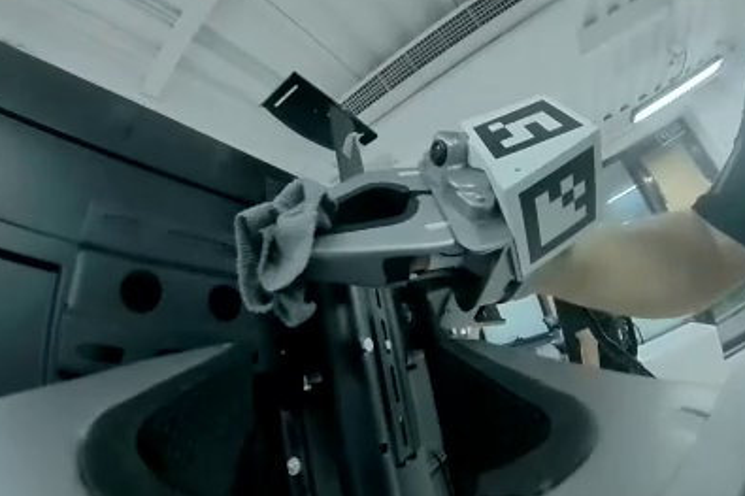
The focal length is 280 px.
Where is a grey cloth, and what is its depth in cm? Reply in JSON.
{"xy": [276, 234], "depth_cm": 14.5}
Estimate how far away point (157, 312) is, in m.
0.176
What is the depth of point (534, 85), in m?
1.592
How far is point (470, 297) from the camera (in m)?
0.166
